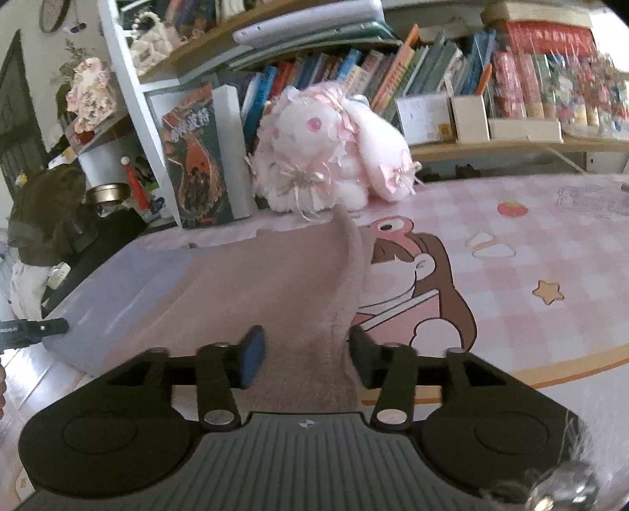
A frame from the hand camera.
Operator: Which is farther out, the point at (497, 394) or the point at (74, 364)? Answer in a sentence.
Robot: Of the point at (497, 394) and the point at (74, 364), the camera is farther from the point at (74, 364).
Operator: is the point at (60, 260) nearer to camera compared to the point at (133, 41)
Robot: No
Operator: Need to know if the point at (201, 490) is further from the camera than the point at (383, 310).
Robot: No
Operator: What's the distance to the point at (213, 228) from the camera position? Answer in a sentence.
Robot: Relative to the camera, the point at (213, 228) sits at a depth of 48.1 cm.
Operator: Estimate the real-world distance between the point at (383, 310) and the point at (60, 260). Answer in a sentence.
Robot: Taking depth into account, the point at (383, 310) and the point at (60, 260) are 71.2 cm apart.
